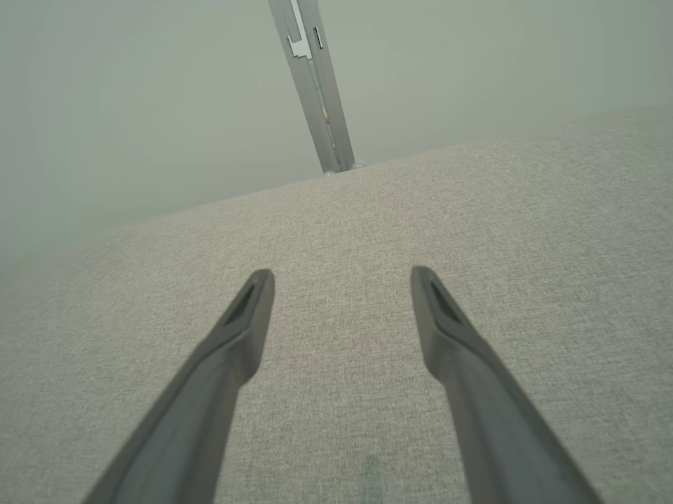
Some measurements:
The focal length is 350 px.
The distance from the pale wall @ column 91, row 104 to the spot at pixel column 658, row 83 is 1.089 meters.
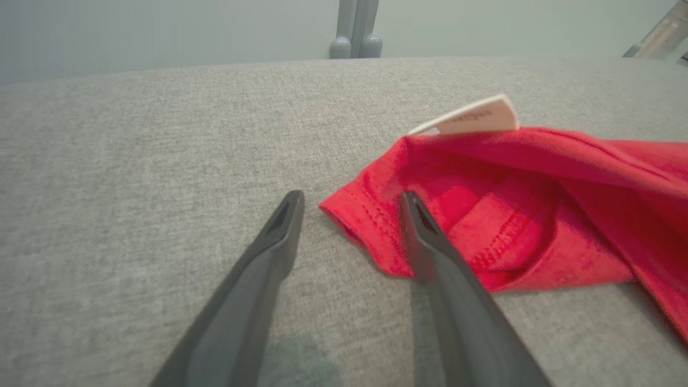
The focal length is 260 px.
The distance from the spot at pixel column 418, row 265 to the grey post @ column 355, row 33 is 0.476 meters.
